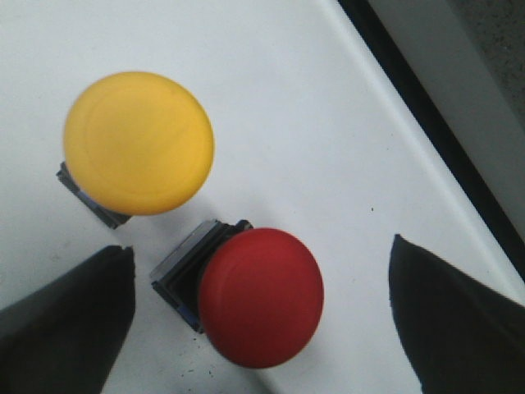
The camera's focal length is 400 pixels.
Q: For someone opposite the camera, to bring the red button at x=261, y=285 closer to the yellow button at x=139, y=135, should I say move it to your right or left?
A: Right
Q: Interpolating halfway from the red button at x=261, y=285 toward the yellow button at x=139, y=135, is the new point to the right or left of where you started?
A: Left
